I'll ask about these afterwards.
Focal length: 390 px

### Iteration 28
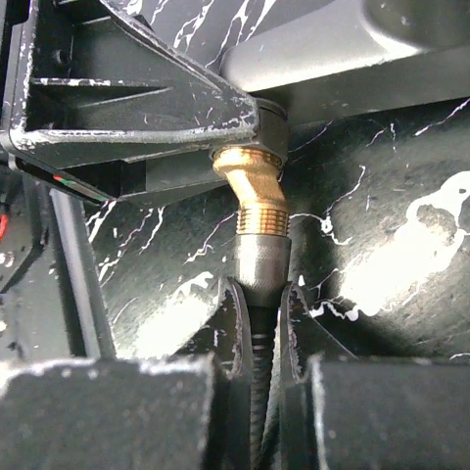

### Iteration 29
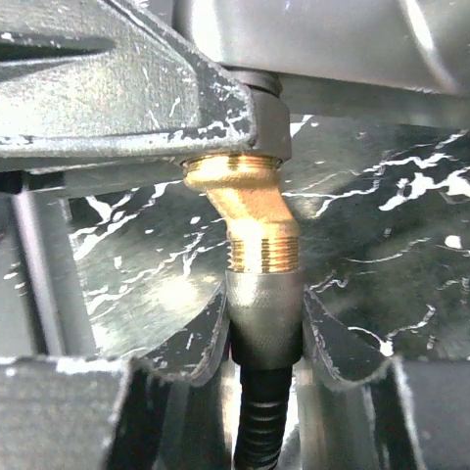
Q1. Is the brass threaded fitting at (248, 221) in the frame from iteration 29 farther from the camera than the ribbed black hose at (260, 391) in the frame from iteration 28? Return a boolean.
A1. False

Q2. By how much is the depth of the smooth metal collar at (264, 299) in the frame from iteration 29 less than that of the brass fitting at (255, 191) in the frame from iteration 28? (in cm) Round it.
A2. 4cm

